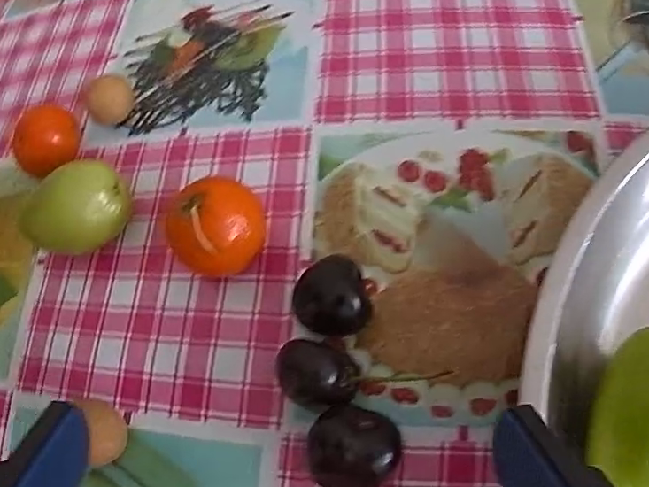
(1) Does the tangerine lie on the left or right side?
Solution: left
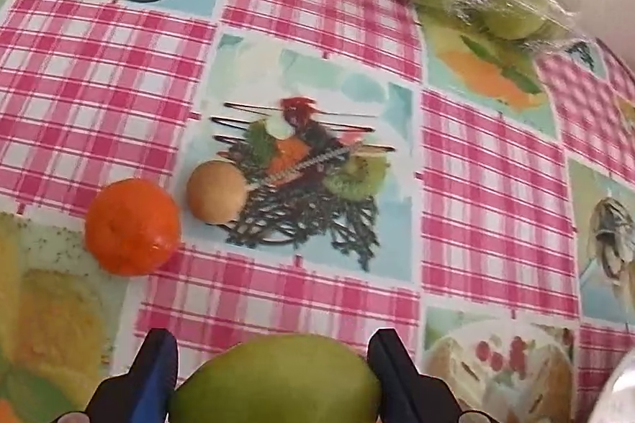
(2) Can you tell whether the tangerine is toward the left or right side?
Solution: left
